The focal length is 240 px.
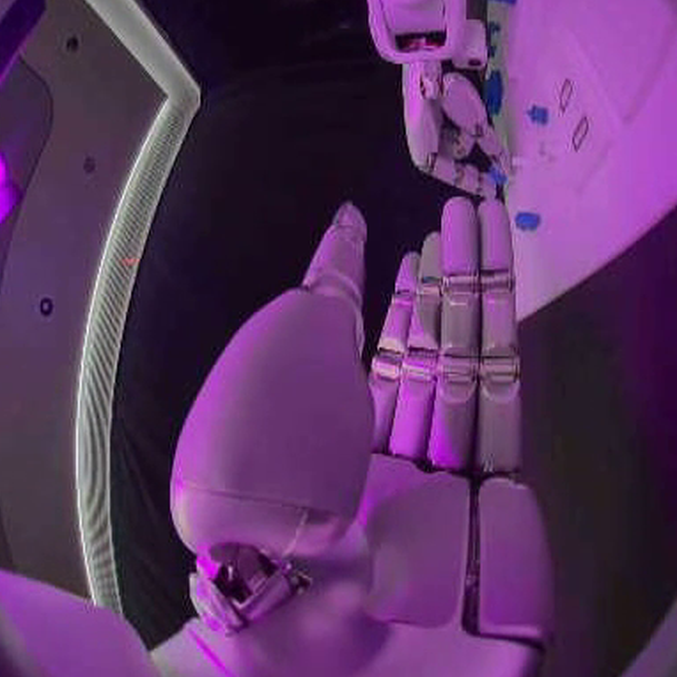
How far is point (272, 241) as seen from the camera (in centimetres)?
79.1

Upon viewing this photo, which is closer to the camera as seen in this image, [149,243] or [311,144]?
[311,144]

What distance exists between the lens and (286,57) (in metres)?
0.897

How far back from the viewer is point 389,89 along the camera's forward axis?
27.47 inches

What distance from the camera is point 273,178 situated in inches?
32.40

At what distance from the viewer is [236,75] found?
1.038 meters

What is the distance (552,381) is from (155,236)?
1.600 meters

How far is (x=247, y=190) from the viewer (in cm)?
86.3

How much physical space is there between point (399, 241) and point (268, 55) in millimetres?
1181

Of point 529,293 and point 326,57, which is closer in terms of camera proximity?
point 529,293

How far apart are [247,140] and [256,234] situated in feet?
1.449

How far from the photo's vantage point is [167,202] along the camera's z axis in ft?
3.522

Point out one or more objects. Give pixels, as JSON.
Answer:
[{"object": "task board", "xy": [660, 119]}]

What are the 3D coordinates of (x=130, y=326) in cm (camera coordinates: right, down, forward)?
(-117.5, -2.7, 106.3)

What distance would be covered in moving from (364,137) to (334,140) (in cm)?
11.4

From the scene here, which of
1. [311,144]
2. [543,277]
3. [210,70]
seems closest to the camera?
[543,277]

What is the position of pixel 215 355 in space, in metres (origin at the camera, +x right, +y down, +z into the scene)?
(-0.450, 0.055, 0.820)

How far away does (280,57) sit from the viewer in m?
0.905
